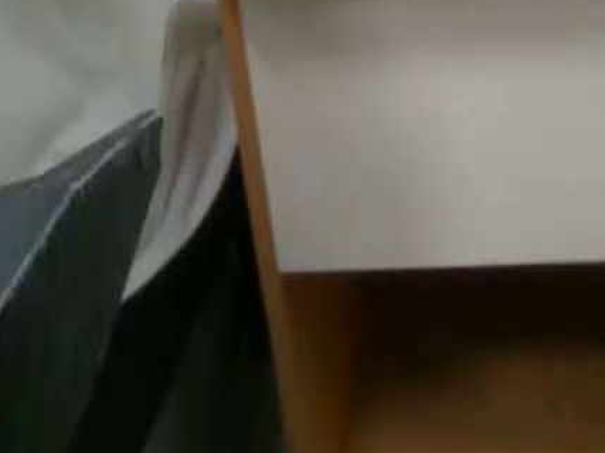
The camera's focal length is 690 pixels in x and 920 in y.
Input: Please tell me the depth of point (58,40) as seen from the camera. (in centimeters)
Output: 23.0 centimeters
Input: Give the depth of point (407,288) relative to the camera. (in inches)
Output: 29.6 inches
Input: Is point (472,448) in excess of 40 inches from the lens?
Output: nope
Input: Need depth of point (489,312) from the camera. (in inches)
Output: 27.7 inches
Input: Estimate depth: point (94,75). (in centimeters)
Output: 24.4 centimeters
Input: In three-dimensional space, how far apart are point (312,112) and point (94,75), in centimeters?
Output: 16.3 centimeters
